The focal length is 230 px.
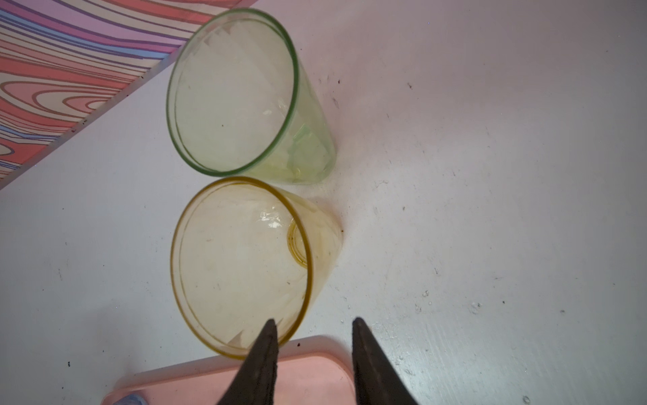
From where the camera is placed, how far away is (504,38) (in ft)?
0.664

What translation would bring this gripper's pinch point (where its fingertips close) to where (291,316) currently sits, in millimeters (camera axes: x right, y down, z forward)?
(-13, 13, 42)

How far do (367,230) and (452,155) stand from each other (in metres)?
0.103

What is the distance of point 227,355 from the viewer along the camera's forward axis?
0.112 meters

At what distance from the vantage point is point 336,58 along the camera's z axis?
0.832 ft

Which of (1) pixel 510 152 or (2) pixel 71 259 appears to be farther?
(2) pixel 71 259

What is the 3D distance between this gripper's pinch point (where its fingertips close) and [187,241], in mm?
88

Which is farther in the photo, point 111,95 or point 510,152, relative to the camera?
point 111,95

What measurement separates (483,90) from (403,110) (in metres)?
0.068

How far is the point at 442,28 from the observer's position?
21.9cm

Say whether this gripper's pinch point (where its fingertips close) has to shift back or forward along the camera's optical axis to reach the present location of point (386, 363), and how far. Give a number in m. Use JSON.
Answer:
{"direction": "back", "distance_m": 0.026}

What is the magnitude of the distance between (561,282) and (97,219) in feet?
1.910

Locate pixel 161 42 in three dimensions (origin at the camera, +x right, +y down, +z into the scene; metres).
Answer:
(-0.227, -0.224, 0.341)

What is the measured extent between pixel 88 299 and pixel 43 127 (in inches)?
12.11

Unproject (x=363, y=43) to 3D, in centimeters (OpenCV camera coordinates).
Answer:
(5.5, -16.0, 24.4)

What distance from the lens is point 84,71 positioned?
34.6cm

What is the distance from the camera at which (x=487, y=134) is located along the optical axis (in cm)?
20.2

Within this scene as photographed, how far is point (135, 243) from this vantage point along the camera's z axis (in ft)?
1.110

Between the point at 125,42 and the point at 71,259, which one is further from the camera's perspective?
the point at 71,259

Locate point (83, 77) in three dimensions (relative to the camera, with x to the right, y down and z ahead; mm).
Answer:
(-359, -182, 354)

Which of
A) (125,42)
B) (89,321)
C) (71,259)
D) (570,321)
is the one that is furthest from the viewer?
(71,259)

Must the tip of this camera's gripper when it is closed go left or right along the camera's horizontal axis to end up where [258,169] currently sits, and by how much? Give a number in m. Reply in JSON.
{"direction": "left", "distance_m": 0.029}

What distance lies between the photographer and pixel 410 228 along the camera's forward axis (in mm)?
219

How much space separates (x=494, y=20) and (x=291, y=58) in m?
0.216

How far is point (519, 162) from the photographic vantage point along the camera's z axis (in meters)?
0.194

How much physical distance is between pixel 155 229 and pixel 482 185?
400 mm

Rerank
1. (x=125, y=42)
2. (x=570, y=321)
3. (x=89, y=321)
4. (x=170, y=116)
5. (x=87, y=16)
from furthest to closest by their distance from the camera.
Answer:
(x=89, y=321), (x=125, y=42), (x=87, y=16), (x=570, y=321), (x=170, y=116)
